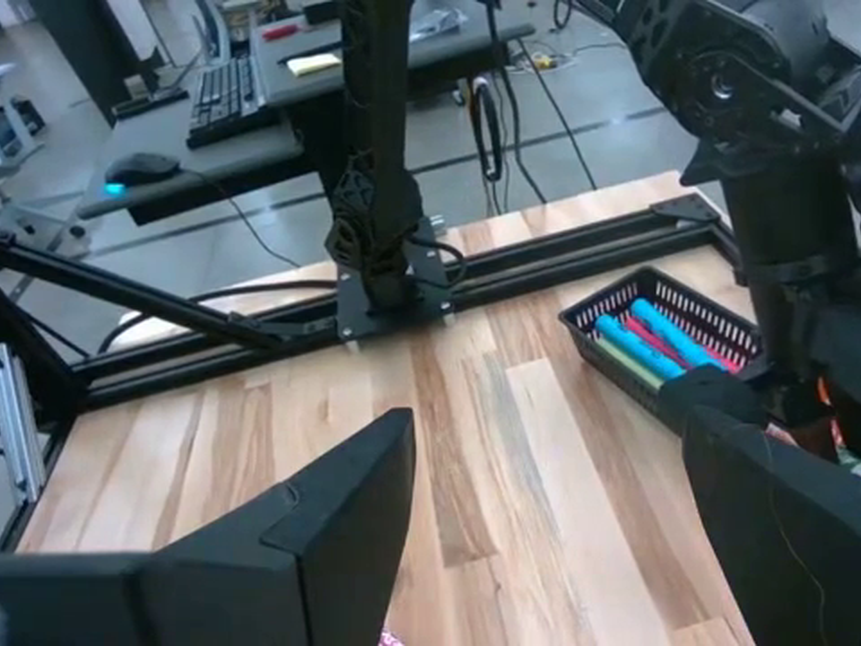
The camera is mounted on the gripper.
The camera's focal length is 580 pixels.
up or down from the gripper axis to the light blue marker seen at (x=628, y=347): down
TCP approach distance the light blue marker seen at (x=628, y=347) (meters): 0.383
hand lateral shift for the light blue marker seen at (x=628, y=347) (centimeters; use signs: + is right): 10.9
